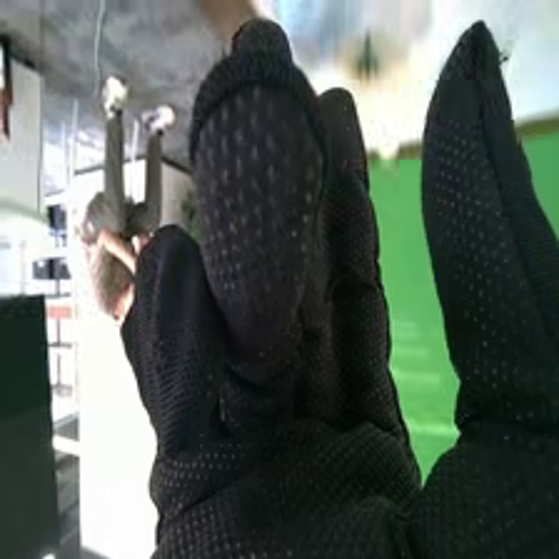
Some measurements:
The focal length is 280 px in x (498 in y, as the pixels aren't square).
How far is it from the spot at x=43, y=83 over to the spot at x=168, y=160 in m?
1.22
From this vantage point, how far off is the spot at x=108, y=83 in m?
1.85
Is the distance from the camera to the spot at x=43, y=83 smaller than the distance from the camera to the spot at x=168, y=160? Yes or no?
Yes.
